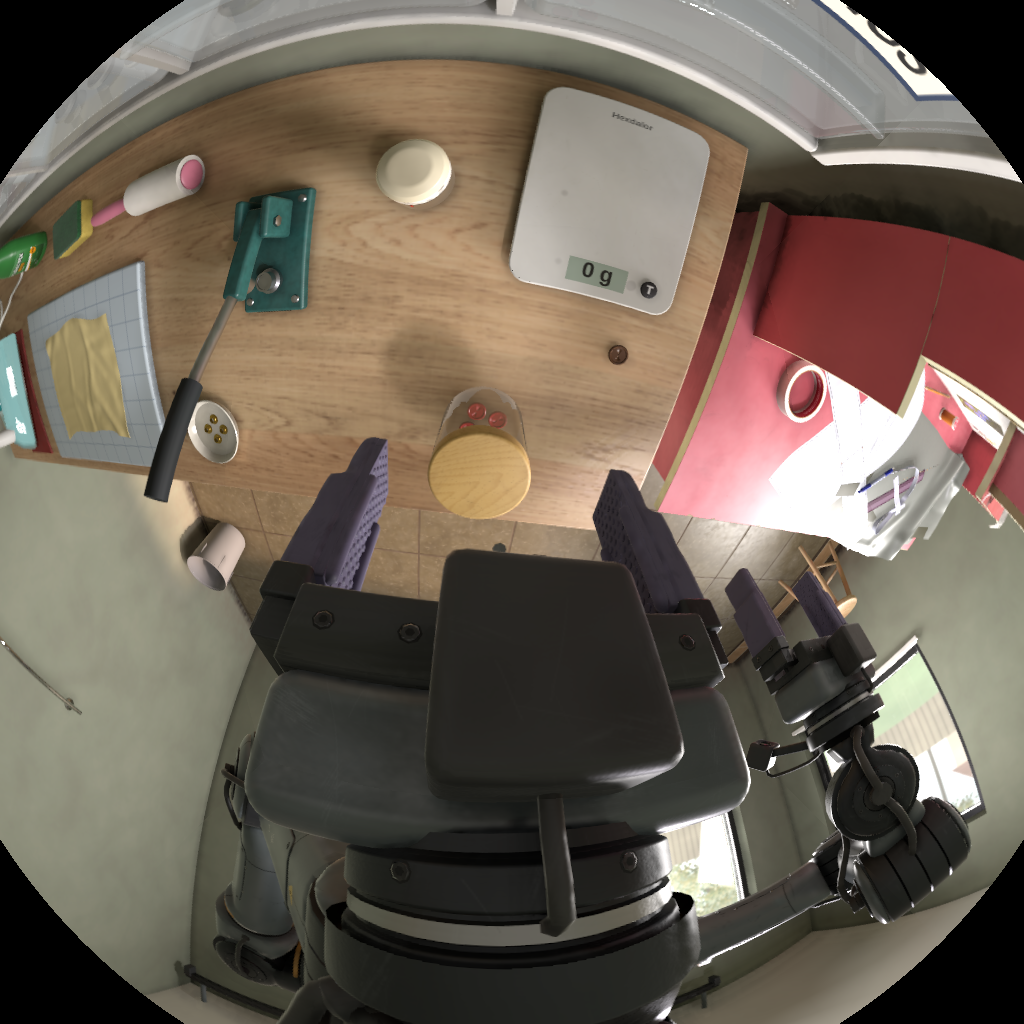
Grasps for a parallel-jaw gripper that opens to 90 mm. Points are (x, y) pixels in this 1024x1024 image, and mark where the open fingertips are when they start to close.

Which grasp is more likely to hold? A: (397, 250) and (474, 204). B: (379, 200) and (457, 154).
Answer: B

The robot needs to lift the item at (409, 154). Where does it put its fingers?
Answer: [[382, 205], [455, 150]]

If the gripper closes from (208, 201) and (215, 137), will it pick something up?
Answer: No

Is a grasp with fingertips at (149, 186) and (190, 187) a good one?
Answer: No

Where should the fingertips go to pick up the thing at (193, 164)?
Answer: [[167, 220], [171, 154]]

